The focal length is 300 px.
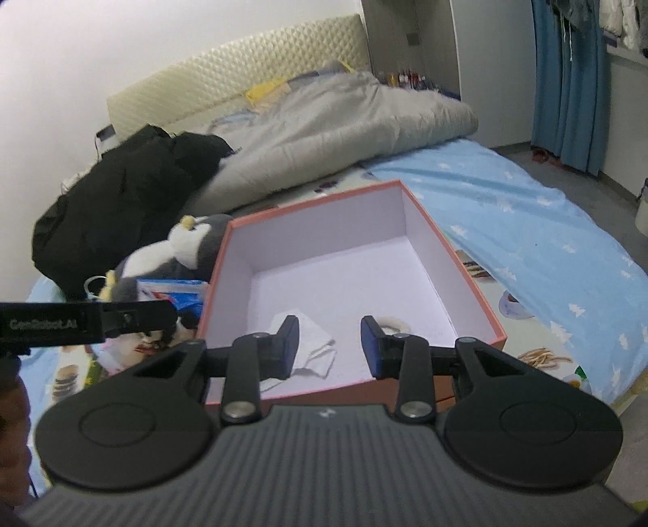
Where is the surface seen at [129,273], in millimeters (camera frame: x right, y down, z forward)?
(-381, 43, 482)

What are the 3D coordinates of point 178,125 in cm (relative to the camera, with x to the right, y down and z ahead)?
(-100.2, -83.5, 170.3)

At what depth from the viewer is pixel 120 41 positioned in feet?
4.285

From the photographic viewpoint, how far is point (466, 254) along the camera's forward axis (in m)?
0.484

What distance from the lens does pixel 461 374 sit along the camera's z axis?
76 mm

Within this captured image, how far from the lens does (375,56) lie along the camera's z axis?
172.3cm

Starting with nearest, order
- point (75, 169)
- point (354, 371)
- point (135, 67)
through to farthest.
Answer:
point (354, 371)
point (135, 67)
point (75, 169)

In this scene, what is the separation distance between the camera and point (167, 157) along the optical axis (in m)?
0.615

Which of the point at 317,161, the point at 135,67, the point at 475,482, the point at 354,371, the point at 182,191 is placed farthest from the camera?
the point at 135,67

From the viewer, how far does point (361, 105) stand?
1118 mm

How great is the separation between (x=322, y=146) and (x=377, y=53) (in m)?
1.489

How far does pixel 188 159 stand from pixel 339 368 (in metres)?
0.566

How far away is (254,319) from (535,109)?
2338 mm

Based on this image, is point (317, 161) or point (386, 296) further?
point (317, 161)

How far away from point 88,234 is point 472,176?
97.9 cm

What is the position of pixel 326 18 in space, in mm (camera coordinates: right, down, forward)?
(-21, -1548, 1569)

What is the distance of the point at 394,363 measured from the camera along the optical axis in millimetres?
96

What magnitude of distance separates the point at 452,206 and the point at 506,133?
1.738 meters

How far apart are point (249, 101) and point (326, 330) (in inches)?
62.14

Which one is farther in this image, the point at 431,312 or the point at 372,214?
the point at 372,214

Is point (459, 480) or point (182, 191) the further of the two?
point (182, 191)

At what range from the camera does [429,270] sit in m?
0.451

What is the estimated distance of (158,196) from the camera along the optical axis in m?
0.617
